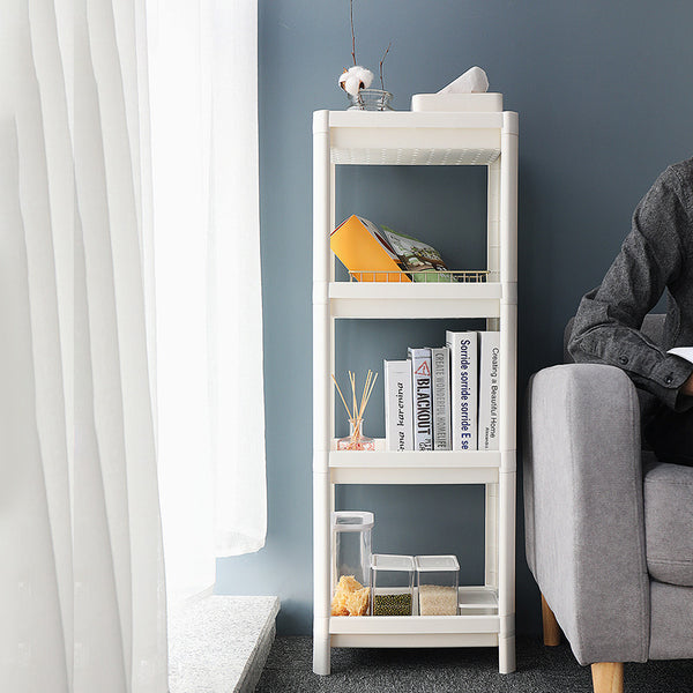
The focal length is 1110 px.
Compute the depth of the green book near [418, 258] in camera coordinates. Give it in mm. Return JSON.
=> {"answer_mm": 2050}
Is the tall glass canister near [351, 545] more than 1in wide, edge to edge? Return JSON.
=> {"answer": true}
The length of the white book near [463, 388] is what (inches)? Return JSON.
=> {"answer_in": 8.3}
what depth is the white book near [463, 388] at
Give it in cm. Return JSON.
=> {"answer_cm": 198.3}
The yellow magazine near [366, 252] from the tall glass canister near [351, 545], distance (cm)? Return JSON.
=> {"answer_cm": 53.6}
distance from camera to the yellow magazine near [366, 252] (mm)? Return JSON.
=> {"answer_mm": 2016}
